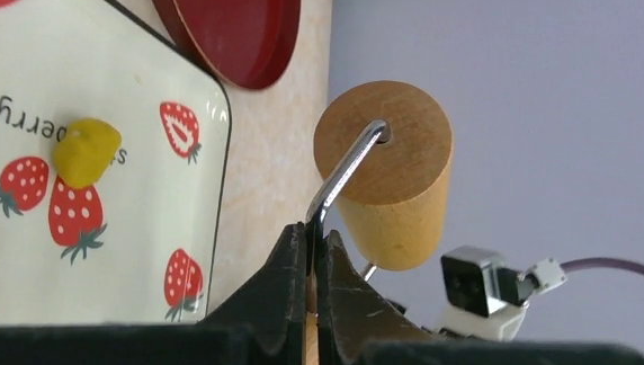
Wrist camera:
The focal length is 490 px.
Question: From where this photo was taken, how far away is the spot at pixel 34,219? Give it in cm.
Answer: Its depth is about 30.0 centimetres.

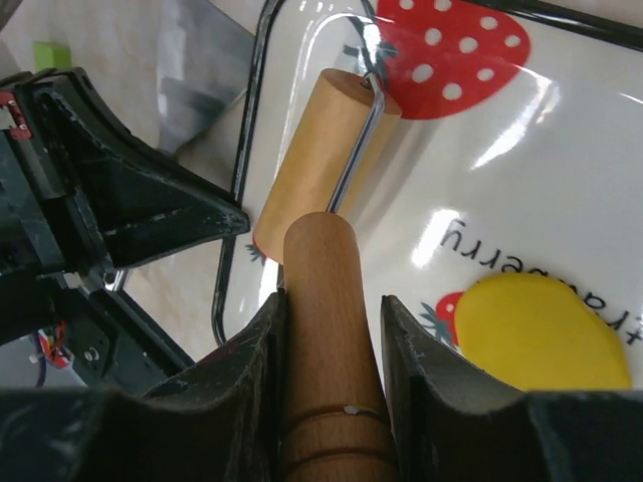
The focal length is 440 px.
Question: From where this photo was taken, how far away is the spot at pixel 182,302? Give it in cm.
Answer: Its depth is about 35.2 centimetres.

